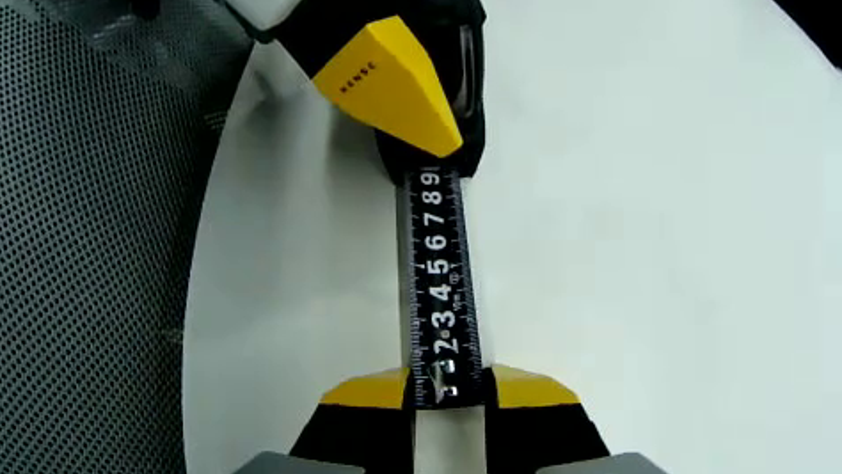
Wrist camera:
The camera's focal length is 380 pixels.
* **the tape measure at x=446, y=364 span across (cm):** 2.3
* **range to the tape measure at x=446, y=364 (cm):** 11.5
